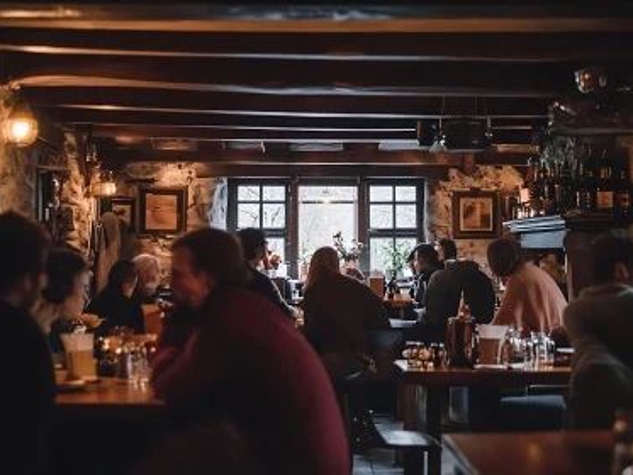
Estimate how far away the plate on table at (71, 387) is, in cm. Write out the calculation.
Endpoints: (57, 387), (86, 385)
Physical size ≈ 10.8 cm
Apparent size = √((86 − 57)² + (387 − 385)²) = 29 px
Focal length ≈ 870 px
Distance = focal length × physical size ÷ apparent size = 870 × 10.8 ÷ 29 = 324.0 cm
